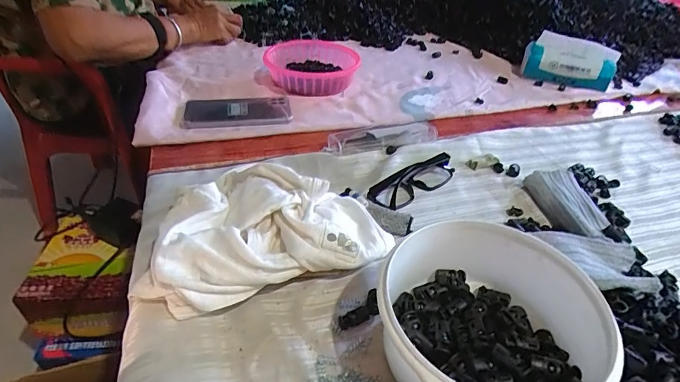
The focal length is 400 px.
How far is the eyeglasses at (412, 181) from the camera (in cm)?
50.5
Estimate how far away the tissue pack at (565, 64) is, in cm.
83.1
